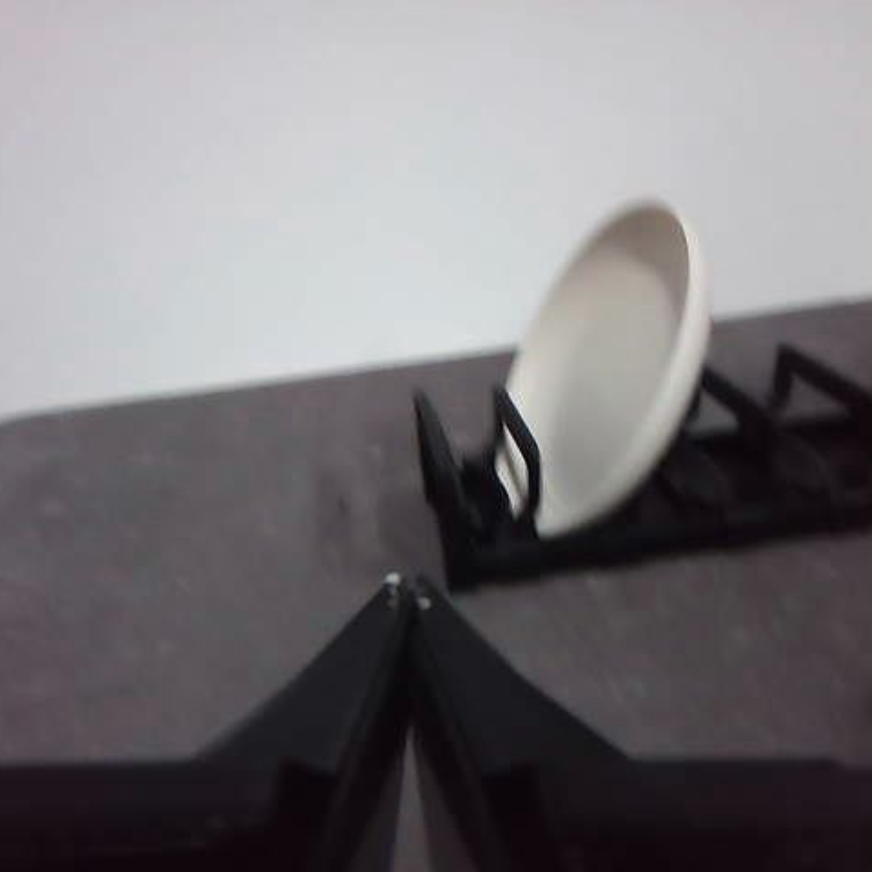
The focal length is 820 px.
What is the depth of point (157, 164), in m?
0.721
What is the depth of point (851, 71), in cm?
75.3
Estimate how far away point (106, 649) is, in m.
0.444
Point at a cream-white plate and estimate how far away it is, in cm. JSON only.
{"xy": [613, 373], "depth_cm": 48.4}
